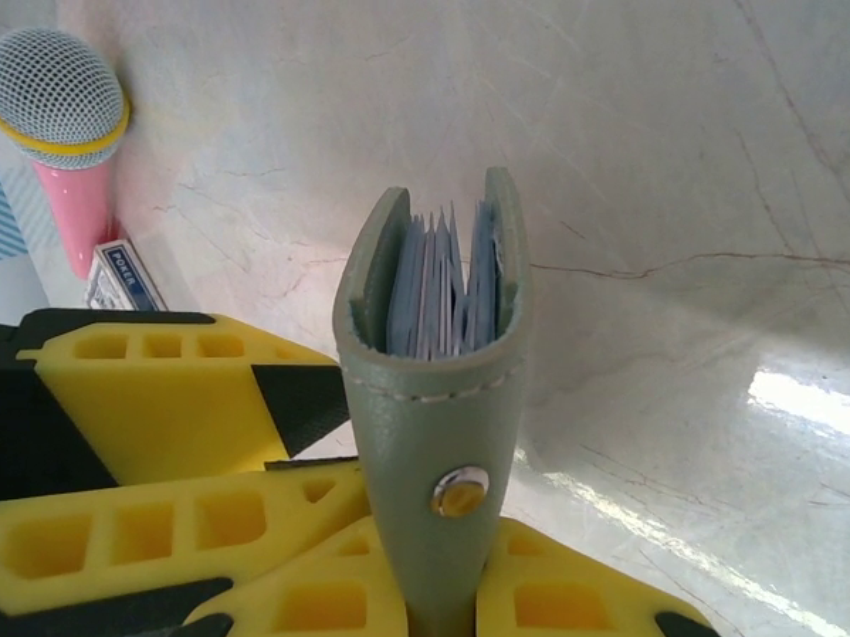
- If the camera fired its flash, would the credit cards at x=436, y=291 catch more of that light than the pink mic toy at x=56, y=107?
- Yes.
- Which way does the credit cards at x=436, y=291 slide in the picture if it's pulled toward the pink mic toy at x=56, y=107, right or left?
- Left.
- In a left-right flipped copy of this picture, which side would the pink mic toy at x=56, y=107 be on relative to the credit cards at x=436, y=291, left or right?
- Right.
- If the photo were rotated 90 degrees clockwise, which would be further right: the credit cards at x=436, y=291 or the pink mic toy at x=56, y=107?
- The pink mic toy.
